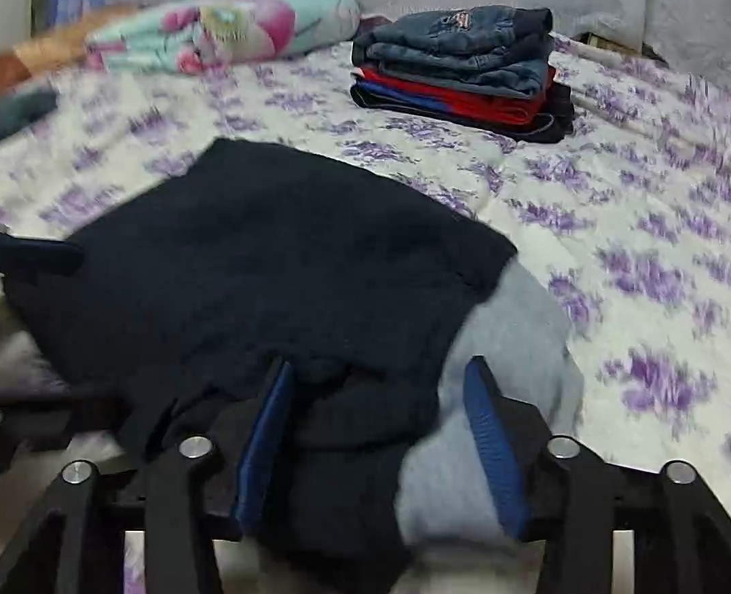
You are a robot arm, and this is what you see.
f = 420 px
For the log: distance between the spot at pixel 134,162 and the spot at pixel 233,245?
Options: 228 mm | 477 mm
228 mm

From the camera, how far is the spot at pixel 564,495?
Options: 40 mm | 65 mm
65 mm

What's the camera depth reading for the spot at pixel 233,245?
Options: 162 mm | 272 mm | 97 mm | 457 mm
162 mm

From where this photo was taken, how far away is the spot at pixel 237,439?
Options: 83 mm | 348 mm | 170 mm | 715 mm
83 mm

